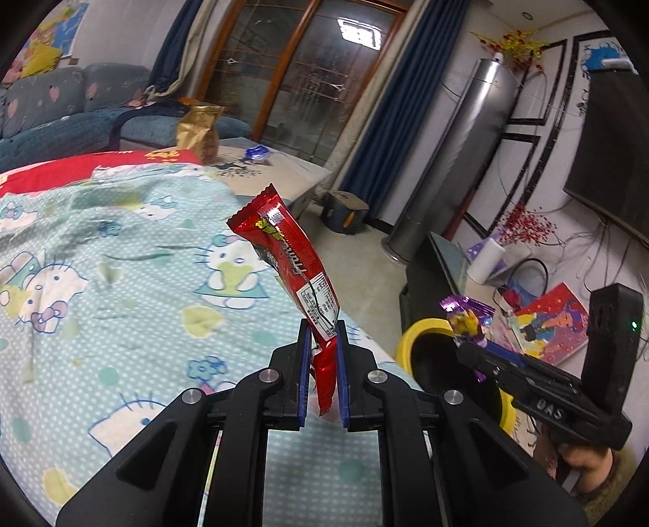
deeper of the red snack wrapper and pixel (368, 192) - pixel (368, 192)
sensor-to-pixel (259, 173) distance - 3.3 feet
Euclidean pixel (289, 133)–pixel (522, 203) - 6.8 feet
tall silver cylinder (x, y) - (458, 162)
